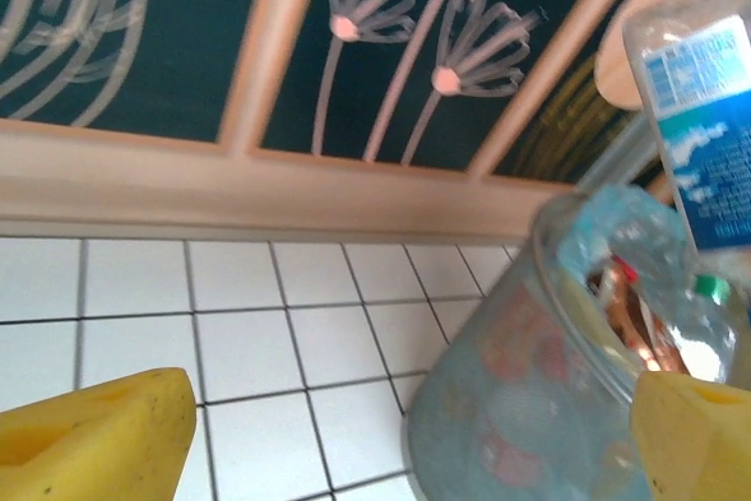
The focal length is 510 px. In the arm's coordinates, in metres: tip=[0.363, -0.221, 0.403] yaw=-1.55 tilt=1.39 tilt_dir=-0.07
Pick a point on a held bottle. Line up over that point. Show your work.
Held bottle: pixel (724, 131)
Spot straight below the gripper: below the picture
Offset right in the picture ≈ 0.123 m
Offset up in the picture ≈ 0.128 m
Picture right, in the arm's axes = (cos(yaw), sin(yaw)) = (cos(-1.55), sin(-1.55)) = (0.021, -1.000)
Picture up, in the arm's axes = (-sin(yaw), cos(yaw)) = (1.000, 0.021)
Move = offset right * picture right + offset up * picture up = 0.123 * (0.021, -1.000) + 0.128 * (1.000, 0.021) = (0.131, -0.120) m
Goal = tip + move = (0.363, -0.221) + (0.131, -0.120) = (0.494, -0.341) m
Distance to move = sqrt(0.131^2 + (-0.120)^2) = 0.178 m
Already lined up (within 0.02 m)? 0.178 >= 0.02, so no
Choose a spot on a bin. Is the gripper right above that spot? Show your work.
Bin: pixel (536, 399)
Spot straight below the gripper: below the picture
Offset right in the picture ≈ 0.199 m
Offset up in the picture ≈ 0.157 m
Picture right, in the arm's axes = (cos(yaw), sin(yaw)) = (cos(-1.55), sin(-1.55)) = (0.021, -1.000)
Picture up, in the arm's axes = (-sin(yaw), cos(yaw)) = (1.000, 0.021)
Move = offset right * picture right + offset up * picture up = 0.199 * (0.021, -1.000) + 0.157 * (1.000, 0.021) = (0.161, -0.196) m
Goal = tip + move = (0.363, -0.221) + (0.161, -0.196) = (0.524, -0.417) m
Distance to move = sqrt(0.161^2 + (-0.196)^2) = 0.254 m
Lined up (within 0.02 m)? 0.254 >= 0.02, so no
